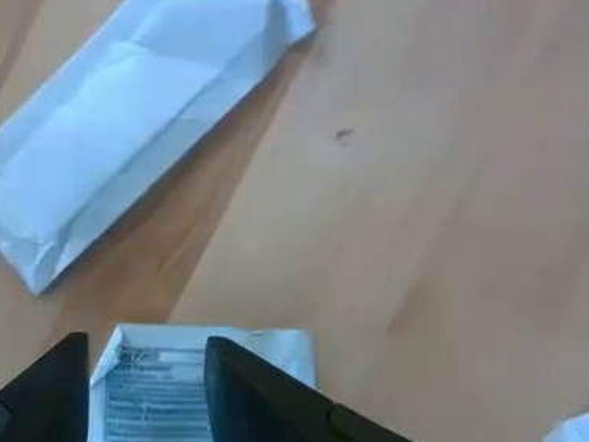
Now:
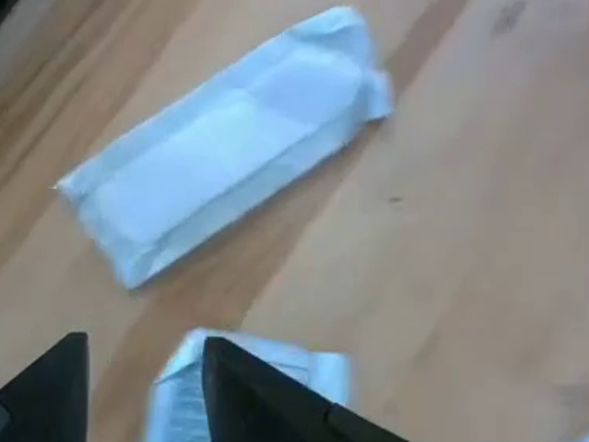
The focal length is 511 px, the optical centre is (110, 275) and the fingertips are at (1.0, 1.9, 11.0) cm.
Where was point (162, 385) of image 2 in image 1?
[93, 390]
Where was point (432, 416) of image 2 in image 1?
[423, 389]
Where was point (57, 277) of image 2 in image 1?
out of view
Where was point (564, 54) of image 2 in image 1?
out of view
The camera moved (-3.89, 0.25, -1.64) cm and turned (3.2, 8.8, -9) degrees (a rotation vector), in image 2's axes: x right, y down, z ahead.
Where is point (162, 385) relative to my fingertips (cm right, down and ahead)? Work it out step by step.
Match in image 1: (93, 390)
Lens distortion: small
Without the rotation = (93, 390) rotated by (-3.2, -8.8, 9) degrees = (-8, 412)
Parallax in x = -8 - 162 = -170 px
Pixels from centre = -8 - 110 = -118 px
Depth = (focal length * move right - pixels from centre * move ahead) / parallax = (511 * (-3.89) - (-118) * (-1.64)) / (-170) = (-1987.79 - 193.52) / (-170) = -2181.31 / (-170) = 12.8 cm
Right of the camera = (x - centre x) * depth / focal length = (162 - 110) * 12.8 / 511 = 1.3 cm
Down from the camera = (y - centre y) * depth / focal length = (385 - 275) * 12.8 / 511 = 2.8 cm
From the fingertips = (right, down, depth) - fingertips = (1.3, 2.8, 12.8) - (1.0, 1.9, 11.0) = (0.3, 0.9, 1.8) cm
If I closed now, would that point be between the fingertips? maybe
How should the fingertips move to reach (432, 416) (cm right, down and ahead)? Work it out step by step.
Match in image 1: (423, 389)
Lens distortion: small
Without the rotation = (423, 389) rotated by (-3.2, -8.8, 9) degrees = (306, 449)
Parallax in x = 306 - 432 = -126 px
Pixels from centre = 306 - 110 = 196 px
Depth = (focal length * move right - pixels from centre * move ahead) / parallax = (511 * (-3.89) - 196 * (-1.64)) / (-126) = (-1987.79 - (-321.44)) / (-126) = -1666.35 / (-126) = 13.2 cm
Right of the camera = (x - centre x) * depth / focal length = (432 - 110) * 13.2 / 511 = 8.3 cm
Down from the camera = (y - centre y) * depth / focal length = (416 - 275) * 13.2 / 511 = 3.6 cm
From the fingertips = (right, down, depth) - fingertips = (8.3, 3.6, 13.2) - (1.0, 1.9, 11.0) = (7.3, 1.7, 2.2) cm
If I closed now, would that point be between the fingertips? no
